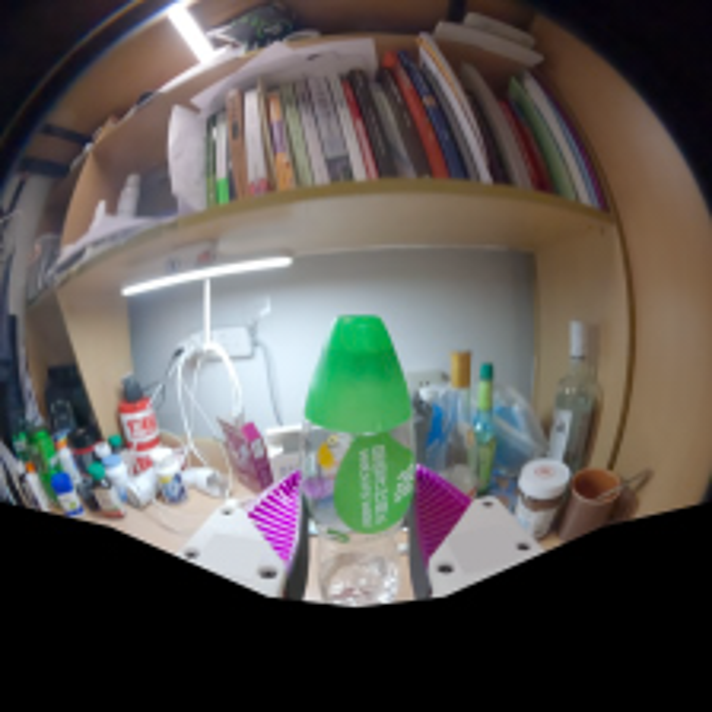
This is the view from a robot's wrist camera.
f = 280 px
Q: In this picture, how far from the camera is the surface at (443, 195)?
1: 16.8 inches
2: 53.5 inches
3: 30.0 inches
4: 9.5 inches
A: 4
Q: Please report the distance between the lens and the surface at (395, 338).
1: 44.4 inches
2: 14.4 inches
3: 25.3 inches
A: 3
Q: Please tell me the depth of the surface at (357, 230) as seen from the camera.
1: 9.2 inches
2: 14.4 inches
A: 2
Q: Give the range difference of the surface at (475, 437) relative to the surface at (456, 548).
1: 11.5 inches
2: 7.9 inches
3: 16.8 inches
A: 1
